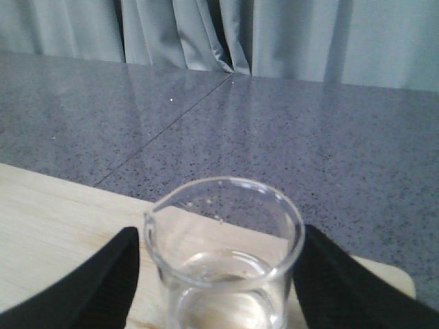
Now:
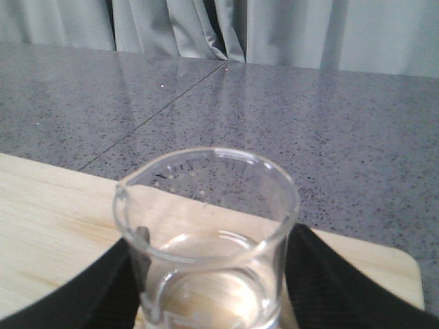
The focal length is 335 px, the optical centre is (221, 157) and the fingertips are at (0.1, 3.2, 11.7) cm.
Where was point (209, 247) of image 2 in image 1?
[223, 264]
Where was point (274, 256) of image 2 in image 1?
[283, 278]
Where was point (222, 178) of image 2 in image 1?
[236, 203]
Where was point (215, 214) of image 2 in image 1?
[228, 232]
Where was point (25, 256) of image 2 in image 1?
[53, 271]
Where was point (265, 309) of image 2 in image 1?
[273, 325]
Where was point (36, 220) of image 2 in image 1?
[61, 236]
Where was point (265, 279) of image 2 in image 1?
[274, 297]
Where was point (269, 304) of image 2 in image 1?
[276, 320]
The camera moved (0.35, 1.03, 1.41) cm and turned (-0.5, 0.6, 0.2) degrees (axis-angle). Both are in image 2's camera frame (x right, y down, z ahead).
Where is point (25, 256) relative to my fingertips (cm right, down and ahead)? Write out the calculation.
Match in image 1: (53, 271)
Lens distortion: small
Corrected for the turn = (53, 271) rotated by (0.5, -0.6, -0.2) degrees = (49, 269)
Parallax in x = 49 − 25 = 24 px
Pixels from centre = 49 − 221 = -172 px
Depth = (focal length × move right − pixels from centre × move ahead) ÷ parallax = (335 × 0.35 − (-172) × 1.41) ÷ 24 = (117.25 − (-242.52)) ÷ 24 = 359.77 ÷ 24 = 15.0 cm
Right of the camera = (x − centre x) × depth ÷ focal length = (25 − 221) × 15.0 ÷ 335 = -8.8 cm
Down from the camera = (y − centre y) × depth ÷ focal length = (256 − 157) × 15.0 ÷ 335 = 4.4 cm
Offset = (right, down, depth) − fingertips = (-8.8, 4.4, 15.0) − (0.1, 3.2, 11.7) = (-8.9, 1.2, 3.3) cm
Between the fingers? no
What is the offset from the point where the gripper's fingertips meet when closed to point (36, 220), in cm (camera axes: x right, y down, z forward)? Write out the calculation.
Match in image 1: (61, 236)
Lens distortion: small
Corrected for the turn = (61, 236) rotated by (0.5, -0.6, -0.2) degrees = (57, 234)
Parallax in x = 57 − 36 = 21 px
Pixels from centre = 57 − 221 = -164 px
Depth = (focal length × move right − pixels from centre × move ahead) ÷ parallax = (335 × 0.35 − (-164) × 1.41) ÷ 21 = (117.25 − (-231.24)) ÷ 21 = 348.49 ÷ 21 = 16.6 cm
Right of the camera = (x − centre x) × depth ÷ focal length = (36 − 221) × 16.6 ÷ 335 = -9.2 cm
Down from the camera = (y − centre y) × depth ÷ focal length = (220 − 157) × 16.6 ÷ 335 = 3.1 cm
Offset = (right, down, depth) − fingertips = (-9.2, 3.1, 16.6) − (0.1, 3.2, 11.7) = (-9.3, -0.1, 4.9) cm
Between the fingers? no
